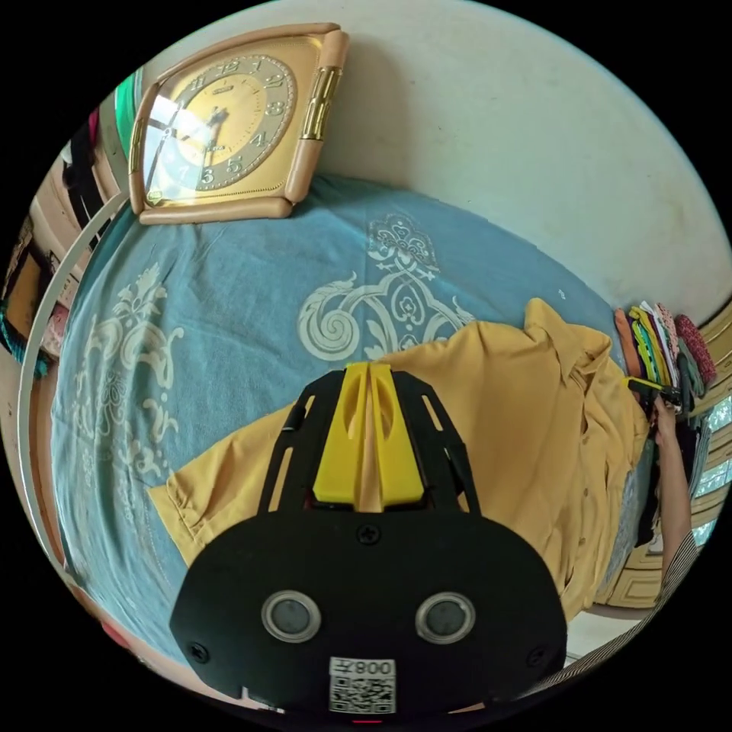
[request] how far away is the spot at (210, 219) from the camera in this shot
Give it in cm.
[reply] about 24.7cm
[request] how far away is the spot at (184, 331) from the camera in this shot
Give it in cm.
[reply] about 20.0cm
[request] how far away is the spot at (401, 476) from the camera in this shot
Give it in cm.
[reply] about 6.7cm
